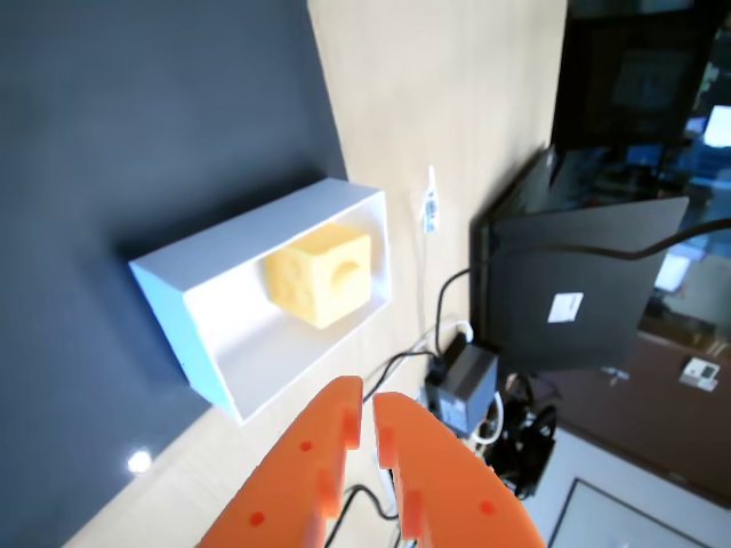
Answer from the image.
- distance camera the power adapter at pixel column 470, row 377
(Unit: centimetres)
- The camera is 50.2 cm from the power adapter at pixel column 470, row 377.
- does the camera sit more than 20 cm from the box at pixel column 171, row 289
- no
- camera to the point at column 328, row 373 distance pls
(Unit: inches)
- It's 13.3 in away.
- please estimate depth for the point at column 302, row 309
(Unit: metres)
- Maybe 0.245 m.
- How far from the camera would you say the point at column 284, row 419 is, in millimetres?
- 312 mm, roughly.
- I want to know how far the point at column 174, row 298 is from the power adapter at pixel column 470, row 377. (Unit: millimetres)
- Straight line: 409 mm.
